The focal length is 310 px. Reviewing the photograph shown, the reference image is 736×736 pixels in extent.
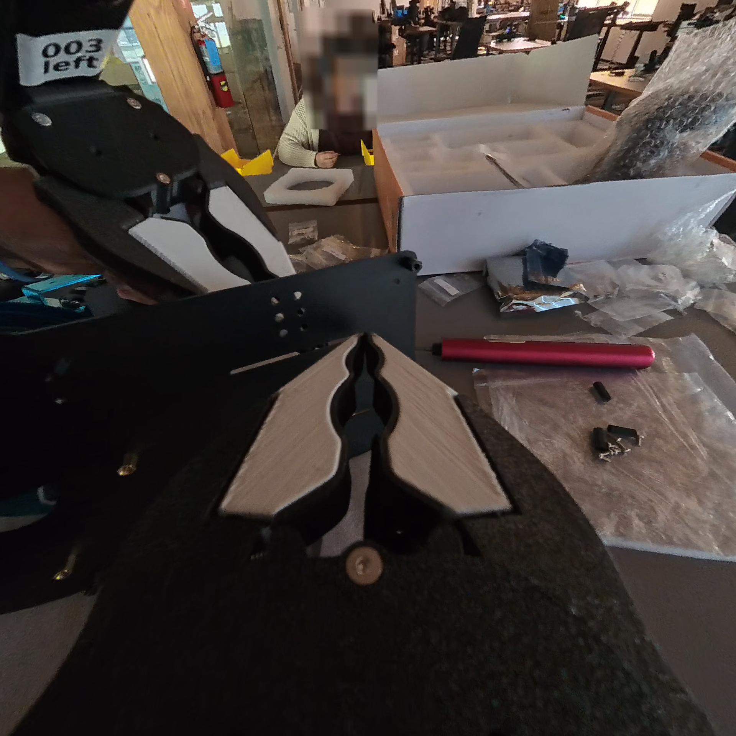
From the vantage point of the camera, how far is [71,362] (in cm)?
11.3

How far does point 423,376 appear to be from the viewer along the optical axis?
10.4cm

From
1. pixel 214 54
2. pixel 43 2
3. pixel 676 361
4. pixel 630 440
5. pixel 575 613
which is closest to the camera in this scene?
pixel 575 613

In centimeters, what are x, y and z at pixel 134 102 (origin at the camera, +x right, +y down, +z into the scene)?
(-11.8, -13.4, 15.6)

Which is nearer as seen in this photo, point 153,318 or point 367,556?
point 367,556

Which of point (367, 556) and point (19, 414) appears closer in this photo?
point (367, 556)

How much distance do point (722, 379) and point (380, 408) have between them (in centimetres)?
29.6

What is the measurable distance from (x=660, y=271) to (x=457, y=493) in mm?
376

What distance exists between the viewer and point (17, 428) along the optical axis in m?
0.116

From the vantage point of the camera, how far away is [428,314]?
30.9 cm

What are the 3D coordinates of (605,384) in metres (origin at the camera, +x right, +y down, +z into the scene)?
(0.187, 0.013, 0.243)

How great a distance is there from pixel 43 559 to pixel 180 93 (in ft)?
9.029

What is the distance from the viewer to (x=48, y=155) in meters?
0.127

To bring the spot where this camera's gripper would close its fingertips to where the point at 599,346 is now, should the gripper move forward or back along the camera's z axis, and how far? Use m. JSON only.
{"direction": "forward", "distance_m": 0.094}

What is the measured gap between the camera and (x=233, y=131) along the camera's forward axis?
3.253 metres

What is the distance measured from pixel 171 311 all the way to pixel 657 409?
31.2 cm

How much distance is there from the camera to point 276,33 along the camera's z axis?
4237 mm

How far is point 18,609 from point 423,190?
1.542 feet

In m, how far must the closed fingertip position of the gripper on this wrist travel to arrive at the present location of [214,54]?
2.735

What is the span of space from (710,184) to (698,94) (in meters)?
0.100

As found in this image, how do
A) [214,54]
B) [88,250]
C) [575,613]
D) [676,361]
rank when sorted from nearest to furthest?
[575,613] < [88,250] < [676,361] < [214,54]

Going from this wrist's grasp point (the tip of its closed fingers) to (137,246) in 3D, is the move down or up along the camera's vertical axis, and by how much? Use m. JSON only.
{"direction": "up", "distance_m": 0.040}

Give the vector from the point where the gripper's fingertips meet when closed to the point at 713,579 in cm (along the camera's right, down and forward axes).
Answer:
(18.1, 12.6, 0.9)

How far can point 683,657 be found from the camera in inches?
5.64

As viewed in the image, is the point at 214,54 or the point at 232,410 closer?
the point at 232,410

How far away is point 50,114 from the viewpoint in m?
0.133

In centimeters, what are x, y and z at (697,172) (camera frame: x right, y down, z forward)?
(34.0, -20.2, 31.9)
